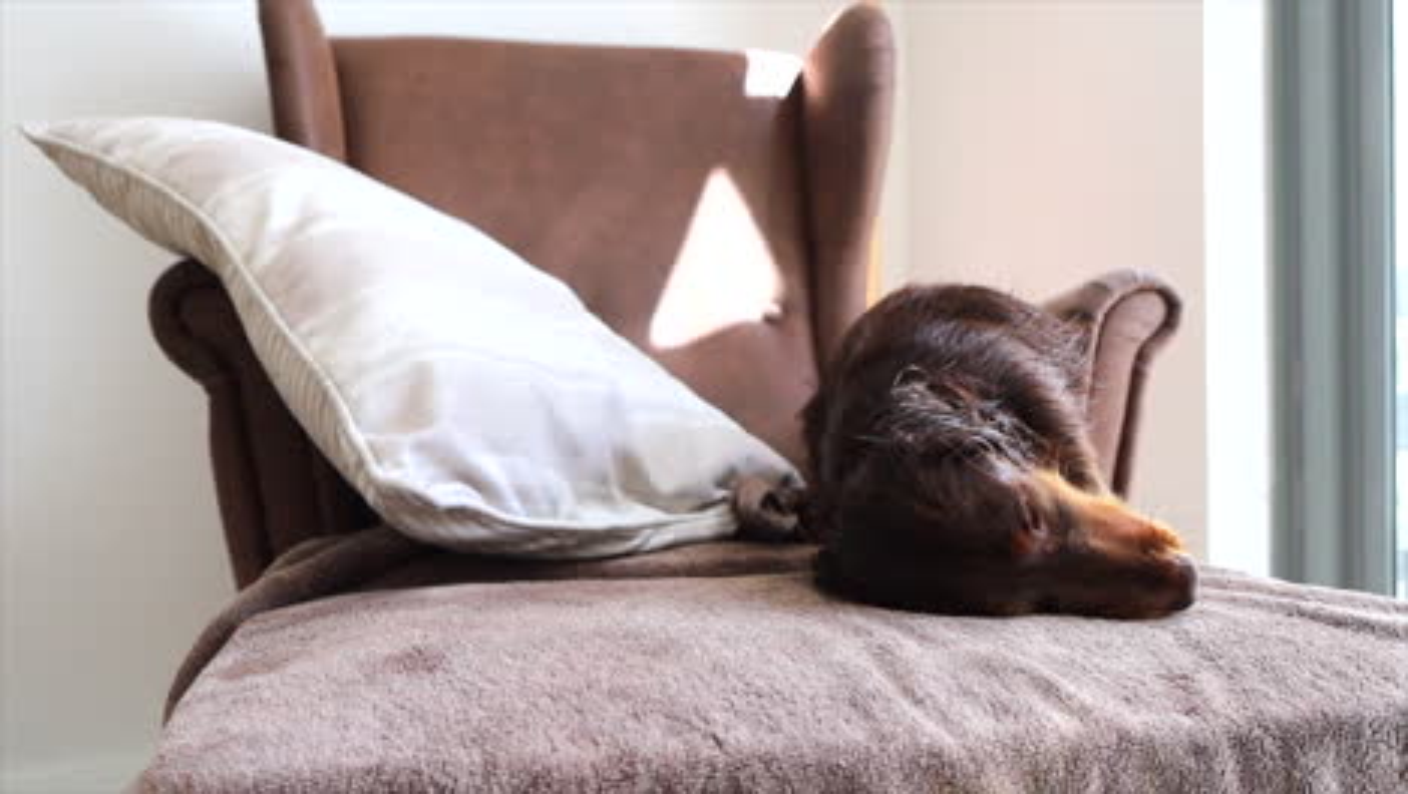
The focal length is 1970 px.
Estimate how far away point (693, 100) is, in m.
1.872
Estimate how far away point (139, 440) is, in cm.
188.0
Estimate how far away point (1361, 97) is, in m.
1.825
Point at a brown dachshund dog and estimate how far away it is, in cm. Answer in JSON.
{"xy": [973, 470], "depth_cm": 117.4}
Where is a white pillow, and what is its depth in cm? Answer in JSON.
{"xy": [428, 347], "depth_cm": 129.4}
